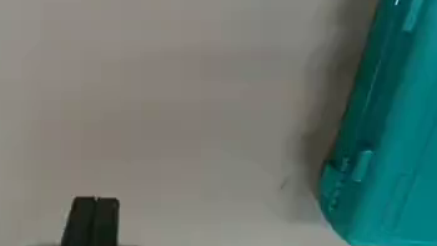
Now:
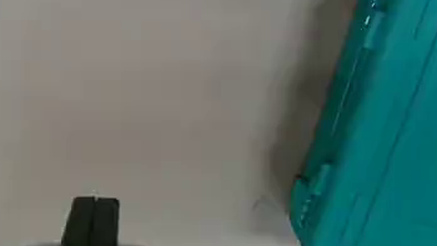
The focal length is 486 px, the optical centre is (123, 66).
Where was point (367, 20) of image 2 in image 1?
[398, 0]
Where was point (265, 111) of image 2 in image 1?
[296, 96]
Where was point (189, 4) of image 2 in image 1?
out of view
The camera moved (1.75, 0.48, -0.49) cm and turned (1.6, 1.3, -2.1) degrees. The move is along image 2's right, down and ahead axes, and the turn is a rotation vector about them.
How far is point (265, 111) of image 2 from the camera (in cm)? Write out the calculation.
Same point in image 1: (296, 96)
Lens distortion: small
With the camera's turn undone = (296, 96) rotated by (-1.6, -1.3, 2.1) degrees = (283, 115)
Shift in x = 283 - 265 = 18 px
Pixels from centre = 283 - 123 = 160 px
Depth = (focal length · move right - pixels from centre · move ahead) / shift = (486 · 1.75 - 160 · (-0.49)) / 18 = (850.5 - (-78.4)) / 18 = 928.9 / 18 = 51.6 cm
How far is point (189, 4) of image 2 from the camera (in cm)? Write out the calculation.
Same point in image 1: out of view, so can't triangulate
Depth ≈ 47.3 cm
